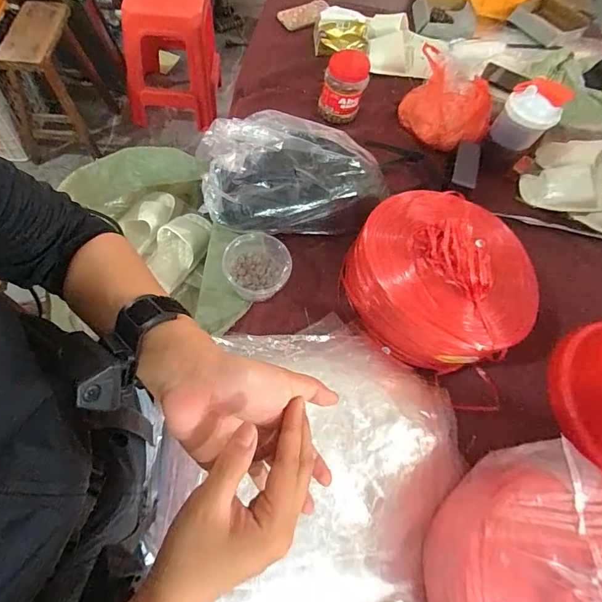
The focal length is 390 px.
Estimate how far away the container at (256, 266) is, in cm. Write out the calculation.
Opposite edges: (221, 266), (292, 266)
Real size ≈ 12.5 cm
Apparent size = 292 − 221 = 71 px
Distance from the camera = focal length × real size / apparent size = 390 × 12.5 / 71 = 68.7 cm
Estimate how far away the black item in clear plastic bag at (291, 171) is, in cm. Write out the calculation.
Opposite edges: (202, 173), (383, 175)
Real size ≈ 36.5 cm
Apparent size = √((383 − 202)² + (175 − 173)²) = 181 px
Distance from the camera = focal length × real size / apparent size = 390 × 36.5 / 181 = 78.6 cm
